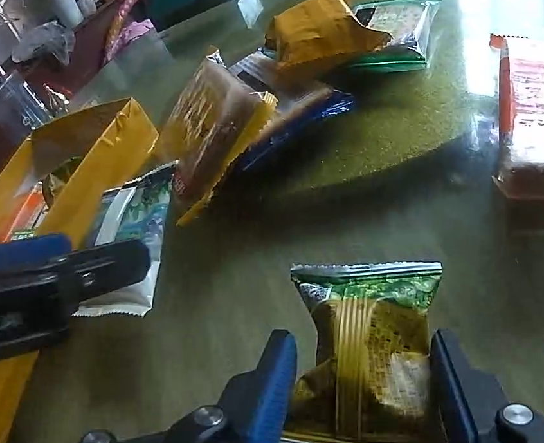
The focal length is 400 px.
Which of these two is further from the camera: the point at (x=444, y=282), the point at (x=321, y=413)?
=> the point at (x=444, y=282)
I need to know which of the point at (x=155, y=133) and the point at (x=501, y=328) is farther from the camera.
=> the point at (x=155, y=133)
The point at (x=289, y=179) closer than 9 cm to the lens?
=> no
